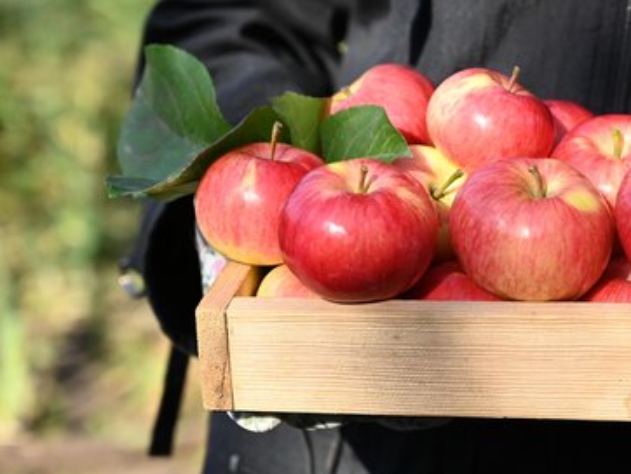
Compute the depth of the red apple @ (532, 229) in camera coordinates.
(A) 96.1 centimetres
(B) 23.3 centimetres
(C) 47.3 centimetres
A
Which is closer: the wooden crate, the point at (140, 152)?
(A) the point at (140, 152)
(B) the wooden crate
B
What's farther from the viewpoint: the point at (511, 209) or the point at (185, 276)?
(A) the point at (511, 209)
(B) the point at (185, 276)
B
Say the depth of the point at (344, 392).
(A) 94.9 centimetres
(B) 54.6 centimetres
A
